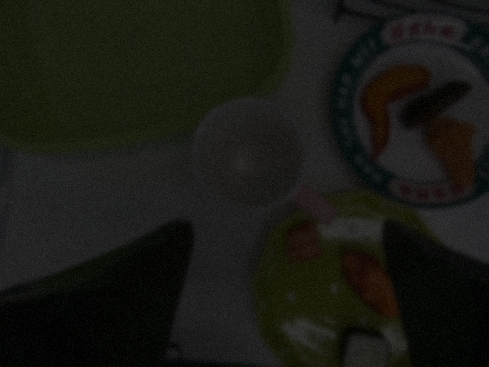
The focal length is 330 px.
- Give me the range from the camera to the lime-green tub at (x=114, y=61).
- 355 mm.
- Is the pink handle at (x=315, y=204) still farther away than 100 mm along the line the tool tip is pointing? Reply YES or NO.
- NO.
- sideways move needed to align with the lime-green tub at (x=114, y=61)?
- 189 mm left.
